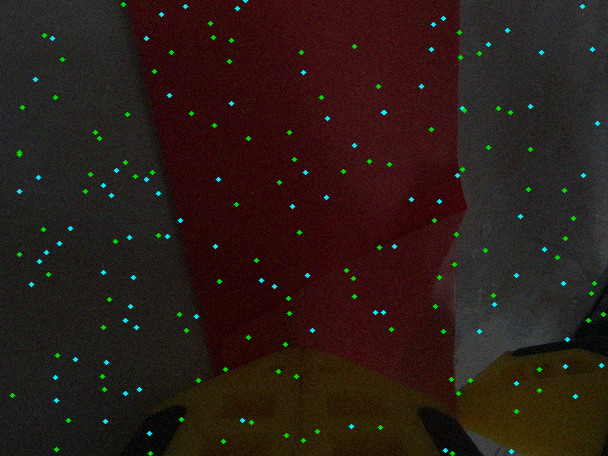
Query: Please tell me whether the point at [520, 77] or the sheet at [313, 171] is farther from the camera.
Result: point at [520, 77]
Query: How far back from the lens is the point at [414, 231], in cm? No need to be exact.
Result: 12
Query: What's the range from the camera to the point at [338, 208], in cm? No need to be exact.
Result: 10
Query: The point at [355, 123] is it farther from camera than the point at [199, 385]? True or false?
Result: True
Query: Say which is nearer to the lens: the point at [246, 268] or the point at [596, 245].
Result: point at [246, 268]
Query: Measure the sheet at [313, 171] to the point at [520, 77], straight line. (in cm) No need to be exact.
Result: 11
